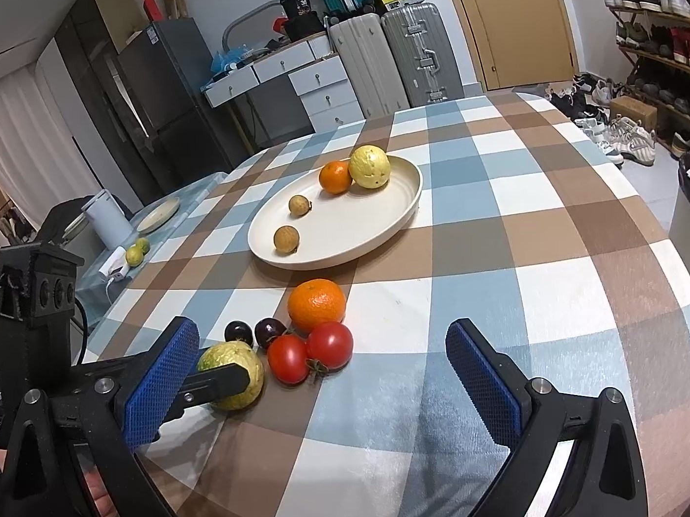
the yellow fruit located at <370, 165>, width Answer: 4.6 centimetres
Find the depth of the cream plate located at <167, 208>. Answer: 99.0 centimetres
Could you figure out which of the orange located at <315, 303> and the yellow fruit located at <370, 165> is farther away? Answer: the yellow fruit
